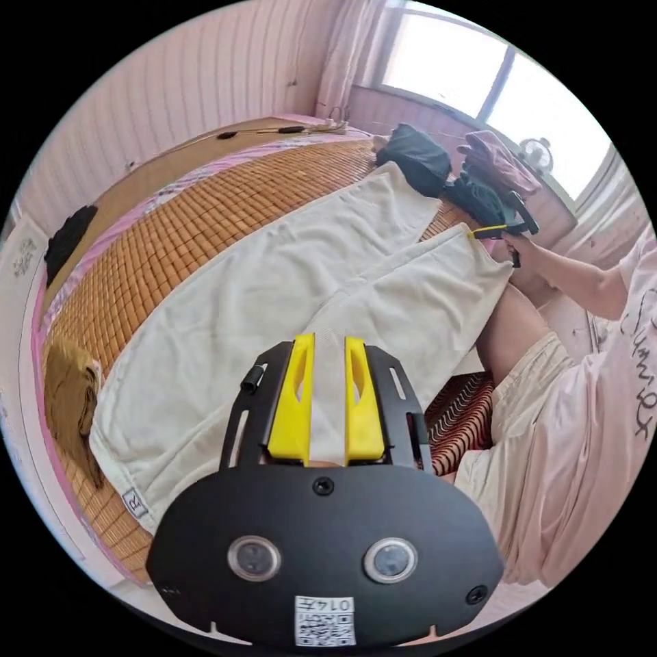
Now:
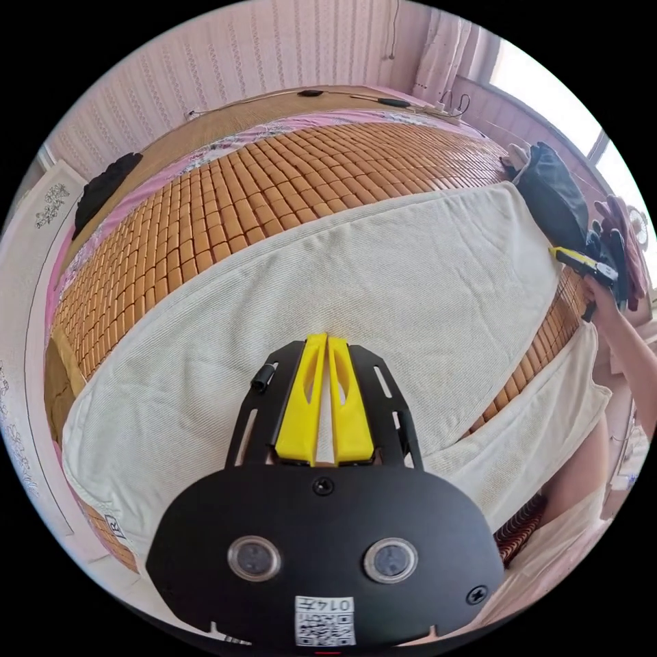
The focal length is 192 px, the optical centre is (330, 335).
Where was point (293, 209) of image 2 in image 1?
[216, 222]
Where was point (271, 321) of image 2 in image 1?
[210, 270]
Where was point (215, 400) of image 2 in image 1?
[184, 312]
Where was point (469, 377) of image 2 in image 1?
[320, 269]
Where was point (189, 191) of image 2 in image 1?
[153, 225]
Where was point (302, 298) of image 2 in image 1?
[224, 258]
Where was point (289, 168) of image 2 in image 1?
[212, 201]
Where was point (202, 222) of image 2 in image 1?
[166, 240]
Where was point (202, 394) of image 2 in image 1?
[176, 312]
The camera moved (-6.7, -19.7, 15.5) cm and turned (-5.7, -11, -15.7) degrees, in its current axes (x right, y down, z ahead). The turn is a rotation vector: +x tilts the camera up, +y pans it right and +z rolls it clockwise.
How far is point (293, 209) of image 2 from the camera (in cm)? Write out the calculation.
Match in image 1: (216, 222)
Lens distortion: too large to triangulate
Depth by eye: about 22.9 cm
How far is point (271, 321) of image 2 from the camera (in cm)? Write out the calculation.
Match in image 1: (210, 270)
Lens distortion: too large to triangulate
Depth by eye: about 18.8 cm
